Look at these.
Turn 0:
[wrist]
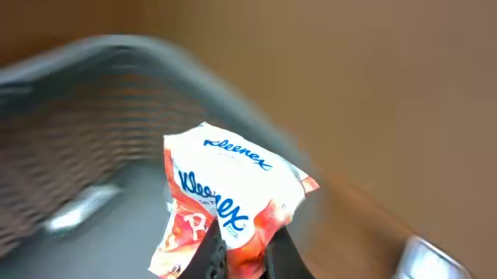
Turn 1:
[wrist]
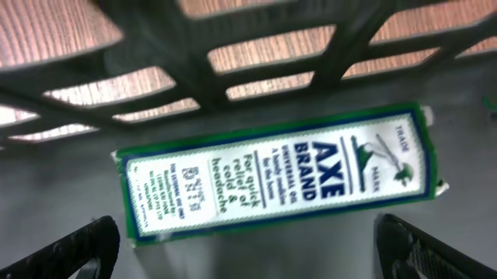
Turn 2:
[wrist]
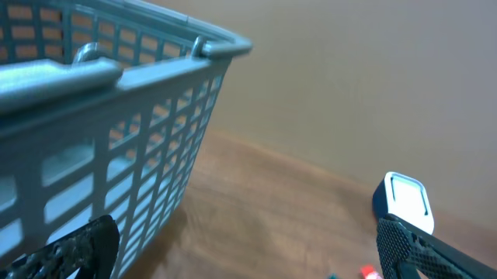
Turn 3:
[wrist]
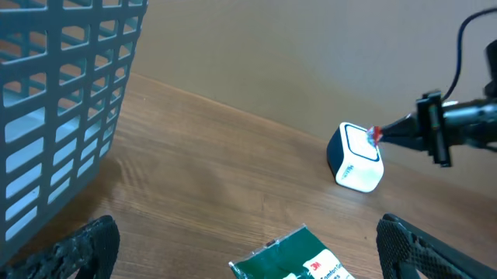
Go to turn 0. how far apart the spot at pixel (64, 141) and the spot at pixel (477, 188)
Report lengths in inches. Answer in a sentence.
Going straight from the spot at pixel (64, 141) to the spot at pixel (477, 188) covers 27.6 inches.

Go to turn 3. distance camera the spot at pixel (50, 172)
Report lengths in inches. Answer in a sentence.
The spot at pixel (50, 172) has a depth from the camera of 7.3 inches.

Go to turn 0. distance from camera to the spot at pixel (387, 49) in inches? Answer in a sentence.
From where the picture was taken, the spot at pixel (387, 49) is about 16.6 inches away.

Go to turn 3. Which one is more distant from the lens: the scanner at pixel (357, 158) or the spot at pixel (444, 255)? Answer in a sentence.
Of the two, the scanner at pixel (357, 158) and the spot at pixel (444, 255), the farther is the scanner at pixel (357, 158).

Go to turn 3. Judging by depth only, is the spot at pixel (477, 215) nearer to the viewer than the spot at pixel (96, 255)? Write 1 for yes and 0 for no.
0

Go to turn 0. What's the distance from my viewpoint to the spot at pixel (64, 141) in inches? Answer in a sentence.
Measured from the camera, the spot at pixel (64, 141) is 12.4 inches away.

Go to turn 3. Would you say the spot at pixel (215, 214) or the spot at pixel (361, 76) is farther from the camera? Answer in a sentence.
Between the spot at pixel (215, 214) and the spot at pixel (361, 76), the object deeper in the scene is the spot at pixel (361, 76).

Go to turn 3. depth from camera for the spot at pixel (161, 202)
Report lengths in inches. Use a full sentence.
The distance from the camera to the spot at pixel (161, 202) comes out to 12.1 inches.

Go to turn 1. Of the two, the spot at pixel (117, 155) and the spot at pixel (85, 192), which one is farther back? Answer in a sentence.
Comparing how far the spot at pixel (117, 155) and the spot at pixel (85, 192) are from the camera, the farther is the spot at pixel (85, 192).

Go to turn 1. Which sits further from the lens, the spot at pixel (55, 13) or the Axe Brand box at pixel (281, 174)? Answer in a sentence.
Ranking the Axe Brand box at pixel (281, 174) and the spot at pixel (55, 13) by depth, the farther comes out as the spot at pixel (55, 13).

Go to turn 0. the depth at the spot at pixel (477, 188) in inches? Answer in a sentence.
Along the camera's viewing axis, the spot at pixel (477, 188) is 19.0 inches out.

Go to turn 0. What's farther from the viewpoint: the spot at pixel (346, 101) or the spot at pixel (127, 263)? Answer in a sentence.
Of the spot at pixel (346, 101) and the spot at pixel (127, 263), the more distant from the viewpoint is the spot at pixel (346, 101).

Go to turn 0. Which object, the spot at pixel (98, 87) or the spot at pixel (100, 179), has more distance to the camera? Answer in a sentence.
Between the spot at pixel (98, 87) and the spot at pixel (100, 179), the one lying at greater depth is the spot at pixel (100, 179).

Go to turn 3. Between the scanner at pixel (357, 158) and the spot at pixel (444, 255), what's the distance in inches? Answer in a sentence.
A string stretched from the scanner at pixel (357, 158) to the spot at pixel (444, 255) would measure 17.0 inches.

